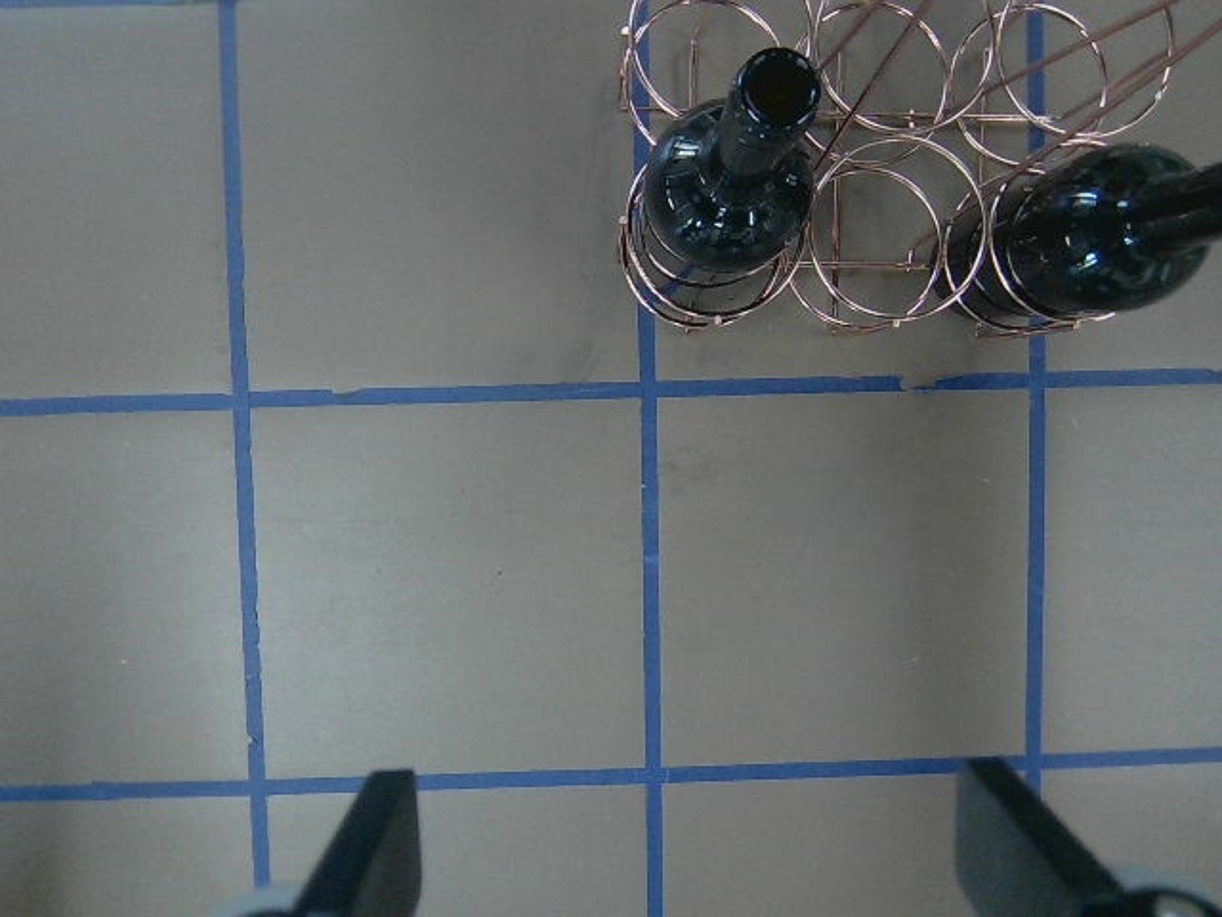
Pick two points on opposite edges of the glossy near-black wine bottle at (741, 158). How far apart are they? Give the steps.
Actual size ≈ 6.6 cm
Edge pixels: (652, 151), (810, 164)
Apparent size = sqrt((810 - 652)^2 + (164 - 151)^2) = 159 px
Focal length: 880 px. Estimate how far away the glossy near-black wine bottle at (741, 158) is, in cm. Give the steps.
Depth = focal length * actual size / apparent size = 880 * 6.6 / 159 = 36.5 cm
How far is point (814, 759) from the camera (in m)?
0.549
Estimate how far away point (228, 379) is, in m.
0.527
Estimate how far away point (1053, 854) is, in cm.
11.4
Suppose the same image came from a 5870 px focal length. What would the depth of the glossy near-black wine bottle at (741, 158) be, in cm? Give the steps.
Depth = focal length * actual size / apparent size = 5870 * 6.6 / 159 = 243.7 cm
